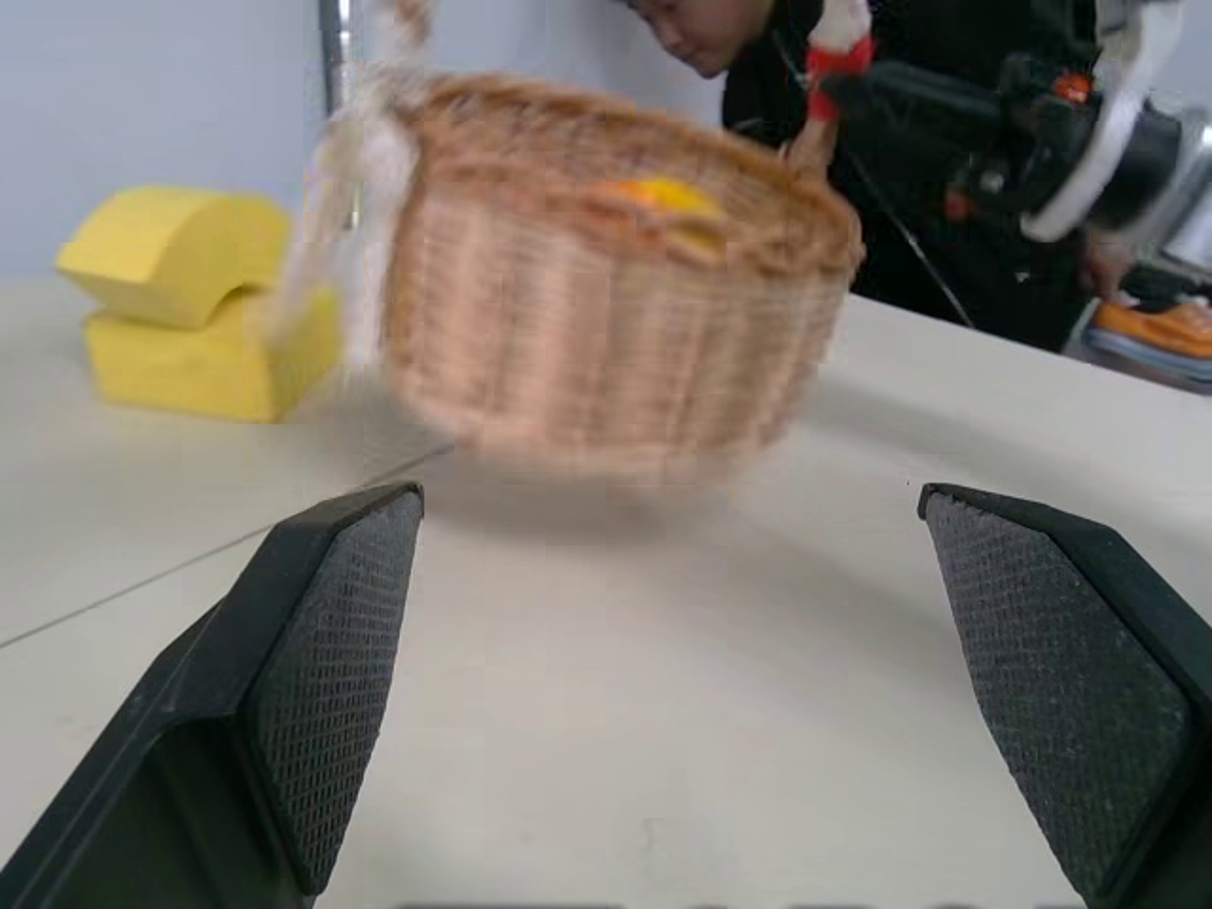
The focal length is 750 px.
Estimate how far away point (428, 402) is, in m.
0.268
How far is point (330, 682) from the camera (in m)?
0.071
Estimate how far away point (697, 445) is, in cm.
27.2
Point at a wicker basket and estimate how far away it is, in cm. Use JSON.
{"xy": [574, 330], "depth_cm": 24.3}
